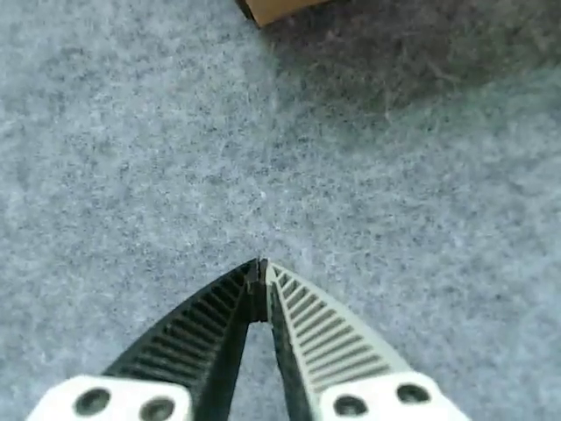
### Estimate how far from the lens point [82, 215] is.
14.0 cm

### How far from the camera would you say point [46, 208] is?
14.2 cm

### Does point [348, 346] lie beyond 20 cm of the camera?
No

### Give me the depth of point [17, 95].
14.5 cm

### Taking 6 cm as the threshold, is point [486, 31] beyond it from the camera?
Yes

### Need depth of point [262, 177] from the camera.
12.8 cm

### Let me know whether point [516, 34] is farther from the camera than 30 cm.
No

